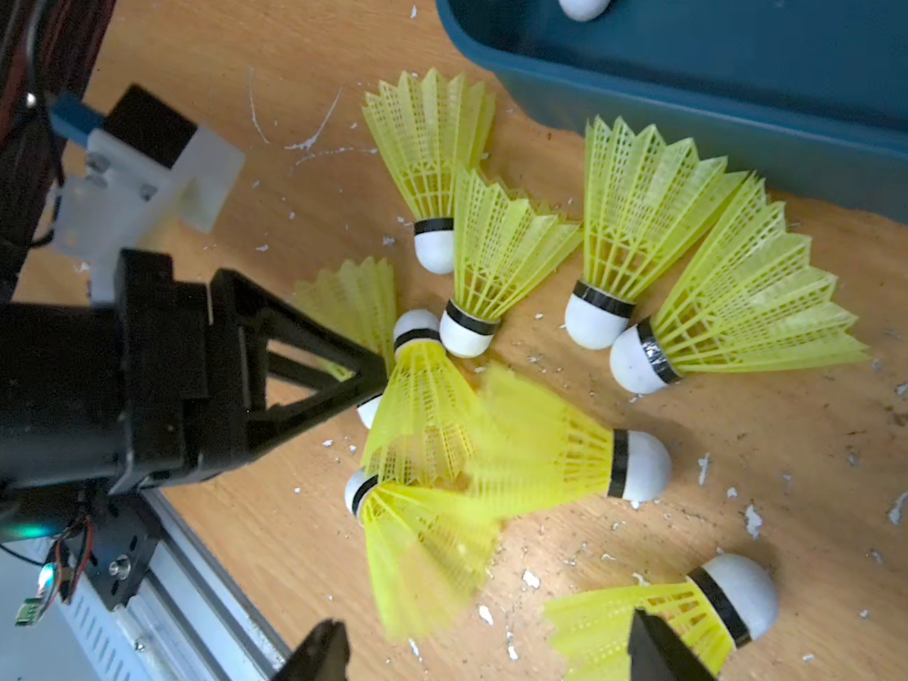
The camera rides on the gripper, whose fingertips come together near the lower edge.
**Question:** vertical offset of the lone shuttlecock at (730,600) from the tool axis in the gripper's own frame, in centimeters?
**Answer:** For the arm to point straight at the lone shuttlecock at (730,600), its up/down shift in the gripper's own frame is 4.6 centimeters down.

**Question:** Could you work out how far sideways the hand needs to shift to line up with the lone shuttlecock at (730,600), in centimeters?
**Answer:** Roughly 8.8 centimeters right for the lone shuttlecock at (730,600).

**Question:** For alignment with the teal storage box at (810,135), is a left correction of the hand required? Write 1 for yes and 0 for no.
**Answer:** 0

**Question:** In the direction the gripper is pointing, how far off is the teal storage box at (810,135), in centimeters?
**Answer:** 8.9 centimeters from the fingertips.

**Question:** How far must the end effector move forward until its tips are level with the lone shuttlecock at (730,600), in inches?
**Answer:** 2.0 inches in the pointing direction.

